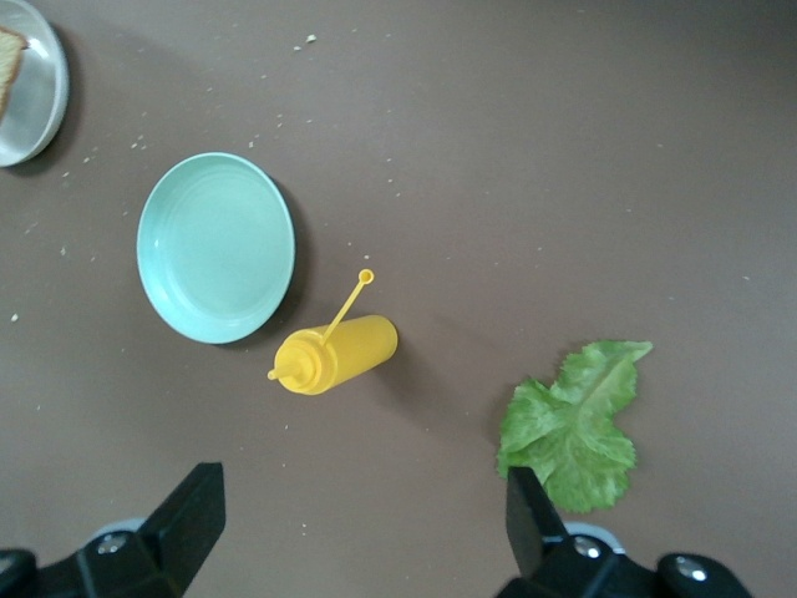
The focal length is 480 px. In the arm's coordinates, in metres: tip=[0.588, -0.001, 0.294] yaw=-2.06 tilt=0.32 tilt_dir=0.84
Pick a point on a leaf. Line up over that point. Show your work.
Leaf: pixel (561, 432)
Going straight down, the gripper lands at: (484, 352)
Error right in the picture ≈ 0.067 m
Error up in the picture ≈ -0.067 m
Picture right, in the arm's axes = (cos(yaw), sin(yaw)) = (cos(-2.06), sin(-2.06)) = (-0.470, -0.883)
Picture up, in the arm's axes = (-sin(yaw), cos(yaw)) = (0.883, -0.470)
Move = error right * picture right + error up * picture up = 0.067 * (-0.470, -0.883) + (-0.067) * (0.883, -0.470) = (-0.091, -0.028) m
Goal = tip + move = (0.588, -0.001) + (-0.091, -0.028) = (0.497, -0.029) m
Length of the move = sqrt((-0.091)^2 + (-0.028)^2) = 0.095 m
Lined up before the move (within 0.02 m)? 0.095 >= 0.02, so no
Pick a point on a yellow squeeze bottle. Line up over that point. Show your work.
Yellow squeeze bottle: pixel (319, 358)
Going straight down, the gripper lands at: (484, 352)
Error right in the picture ≈ -0.092 m
Error up in the picture ≈ 0.015 m
Picture right, in the arm's axes = (cos(yaw), sin(yaw)) = (cos(-2.06), sin(-2.06)) = (-0.470, -0.883)
Picture up, in the arm's axes = (-sin(yaw), cos(yaw)) = (0.883, -0.470)
Move = error right * picture right + error up * picture up = -0.092 * (-0.470, -0.883) + 0.015 * (0.883, -0.470) = (0.056, 0.074) m
Goal = tip + move = (0.588, -0.001) + (0.056, 0.074) = (0.644, 0.073) m
Length of the move = sqrt(0.056^2 + 0.074^2) = 0.093 m
Lined up before the move (within 0.02 m)? 0.093 >= 0.02, so no
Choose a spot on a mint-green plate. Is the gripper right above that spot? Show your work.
Mint-green plate: pixel (217, 243)
Going straight down, the gripper lands at: (484, 352)
Error right in the picture ≈ -0.287 m
Error up in the picture ≈ 0.111 m
Picture right, in the arm's axes = (cos(yaw), sin(yaw)) = (cos(-2.06), sin(-2.06)) = (-0.470, -0.883)
Picture up, in the arm's axes = (-sin(yaw), cos(yaw)) = (0.883, -0.470)
Move = error right * picture right + error up * picture up = -0.287 * (-0.470, -0.883) + 0.111 * (0.883, -0.470) = (0.233, 0.201) m
Goal = tip + move = (0.588, -0.001) + (0.233, 0.201) = (0.821, 0.200) m
Length of the move = sqrt(0.233^2 + 0.201^2) = 0.308 m
Lined up (within 0.02 m)? 0.308 >= 0.02, so no
